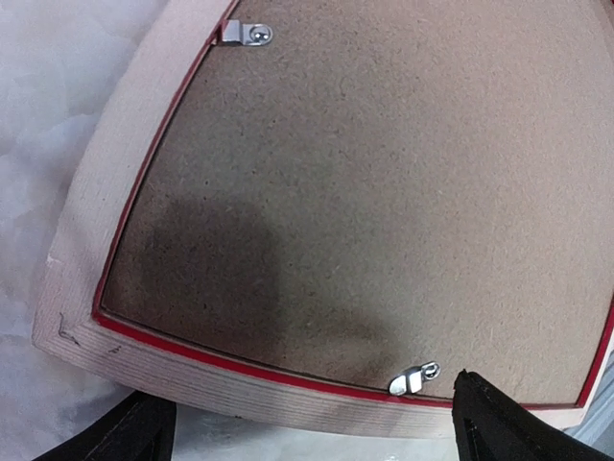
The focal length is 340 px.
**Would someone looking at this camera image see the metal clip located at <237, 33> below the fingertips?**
No

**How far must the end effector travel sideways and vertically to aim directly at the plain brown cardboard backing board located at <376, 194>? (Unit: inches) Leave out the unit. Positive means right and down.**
(+1, -2)

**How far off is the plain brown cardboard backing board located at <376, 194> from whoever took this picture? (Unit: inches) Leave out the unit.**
4

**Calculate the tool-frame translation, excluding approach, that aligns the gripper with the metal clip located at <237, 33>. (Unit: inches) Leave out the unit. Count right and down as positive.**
(-1, -4)

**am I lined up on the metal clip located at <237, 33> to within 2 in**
No

